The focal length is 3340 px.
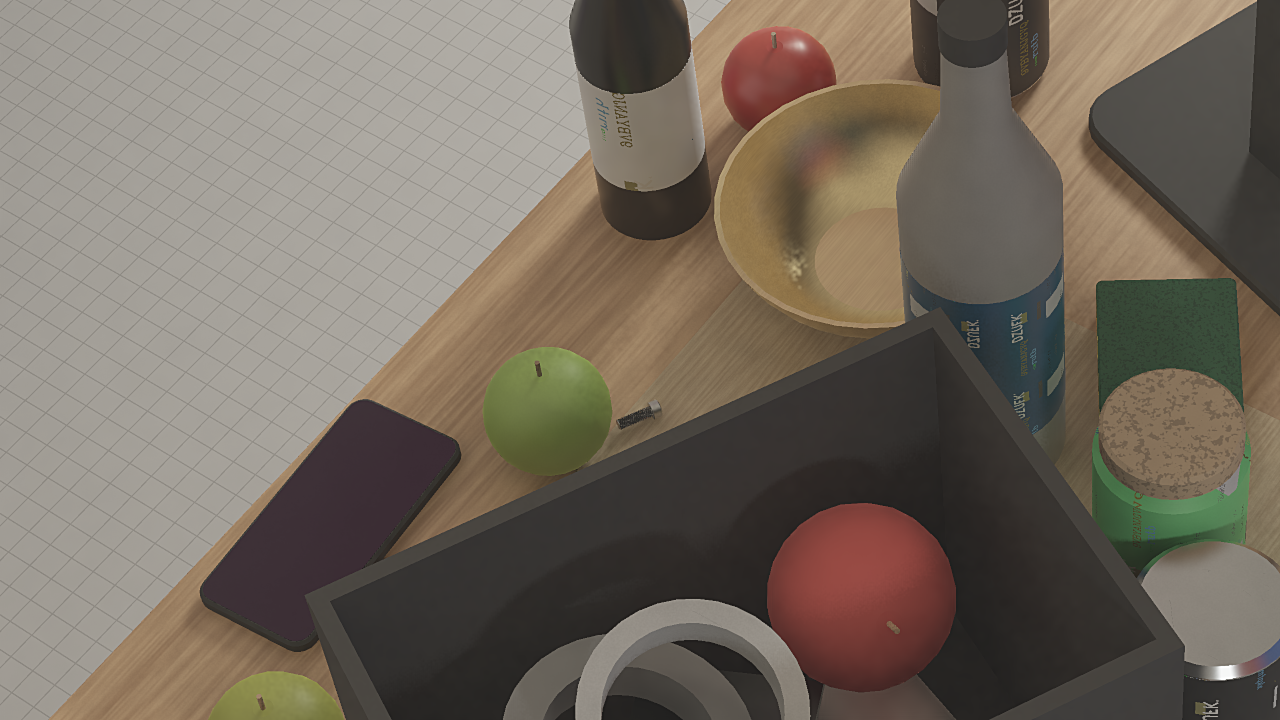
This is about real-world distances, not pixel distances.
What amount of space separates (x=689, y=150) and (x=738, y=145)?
0.03m

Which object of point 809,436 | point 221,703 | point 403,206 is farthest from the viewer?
point 403,206

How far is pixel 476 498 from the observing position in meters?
1.68

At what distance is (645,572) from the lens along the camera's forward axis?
147.0 cm

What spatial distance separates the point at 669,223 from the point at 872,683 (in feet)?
1.33

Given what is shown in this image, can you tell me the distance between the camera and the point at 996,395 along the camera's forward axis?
1.41 meters

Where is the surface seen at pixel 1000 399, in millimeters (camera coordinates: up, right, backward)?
(-17, 152, -1408)

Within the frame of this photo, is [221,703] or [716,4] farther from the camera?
[716,4]

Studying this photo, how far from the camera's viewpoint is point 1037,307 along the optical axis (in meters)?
1.54

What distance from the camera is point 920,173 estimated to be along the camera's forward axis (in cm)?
150.3

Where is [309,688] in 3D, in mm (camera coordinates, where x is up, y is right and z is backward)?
(-153, -154, -1556)

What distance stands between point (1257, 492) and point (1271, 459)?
2.1cm

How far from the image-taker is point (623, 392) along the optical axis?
1.71 meters

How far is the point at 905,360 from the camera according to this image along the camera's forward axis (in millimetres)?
1444

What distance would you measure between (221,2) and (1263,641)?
1.89 m

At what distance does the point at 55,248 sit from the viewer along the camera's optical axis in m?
2.99

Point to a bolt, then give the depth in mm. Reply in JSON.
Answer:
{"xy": [641, 415], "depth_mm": 1693}

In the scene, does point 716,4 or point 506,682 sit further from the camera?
point 716,4
